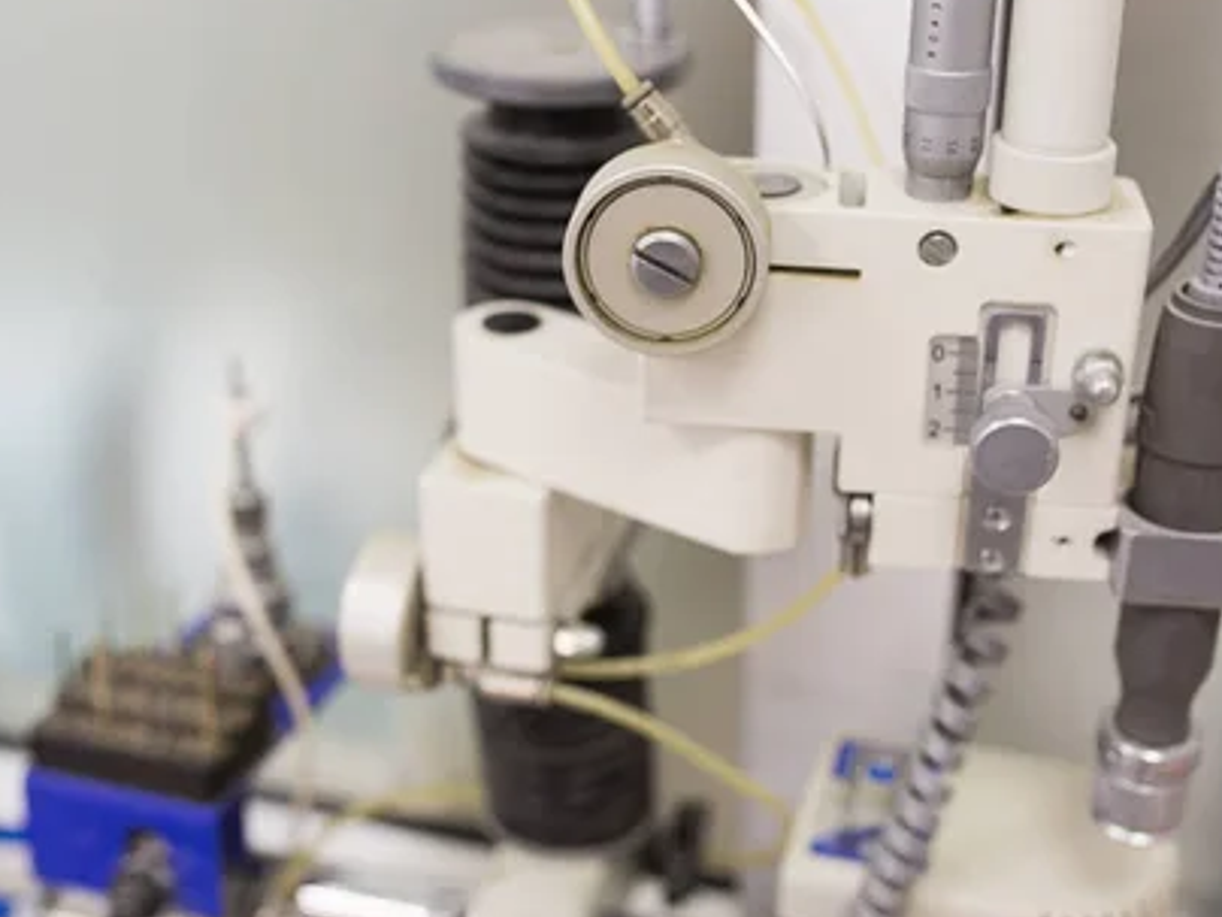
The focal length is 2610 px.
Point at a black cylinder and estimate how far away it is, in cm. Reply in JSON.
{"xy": [573, 752], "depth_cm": 68.6}
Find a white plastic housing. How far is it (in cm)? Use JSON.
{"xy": [887, 337], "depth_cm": 55.8}
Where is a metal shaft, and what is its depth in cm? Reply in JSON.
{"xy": [951, 43], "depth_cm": 53.6}
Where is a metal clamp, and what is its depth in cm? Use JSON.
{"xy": [1187, 564], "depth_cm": 56.5}
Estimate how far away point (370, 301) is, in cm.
79.6
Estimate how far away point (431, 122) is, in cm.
76.0
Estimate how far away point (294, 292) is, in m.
0.80
